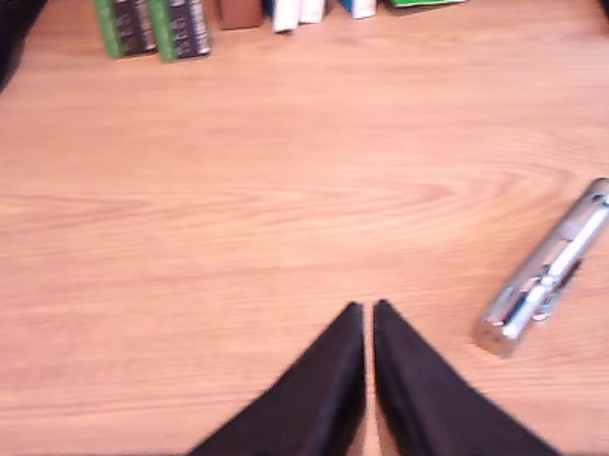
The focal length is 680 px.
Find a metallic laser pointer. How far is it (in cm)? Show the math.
Location: (553, 266)
Edge pixels: (534, 251), (570, 278)
Span in pixels = √((570 - 534)² + (278 - 251)²) = 45 px
Real span ≈ 1.8 cm
Depth = focal length · real span / span in pixels = 680 · 1.8 / 45 = 27.2 cm
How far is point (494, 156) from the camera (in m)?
0.362
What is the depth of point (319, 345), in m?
0.110
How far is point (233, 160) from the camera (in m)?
0.362
